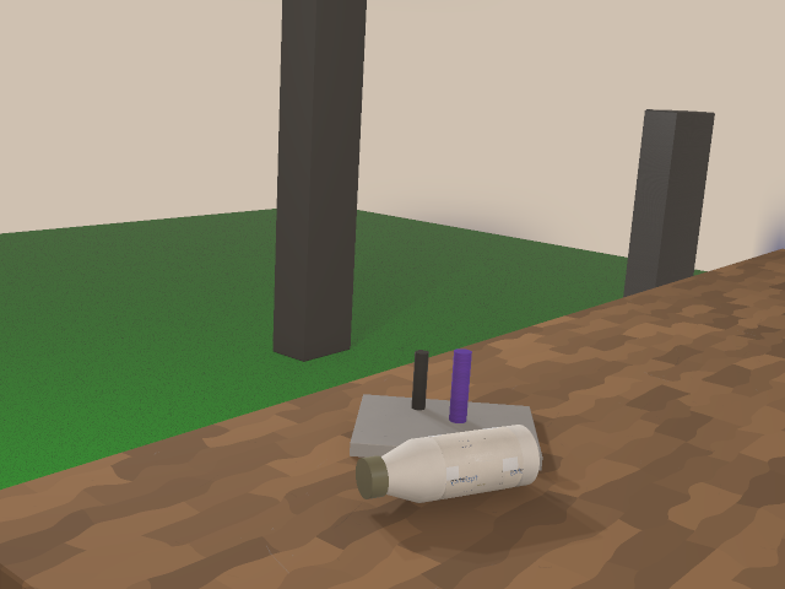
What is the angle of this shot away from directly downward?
77°
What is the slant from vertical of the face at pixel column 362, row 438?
88°
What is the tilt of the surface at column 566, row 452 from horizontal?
0°
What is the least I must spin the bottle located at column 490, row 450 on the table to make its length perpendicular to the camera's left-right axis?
63°
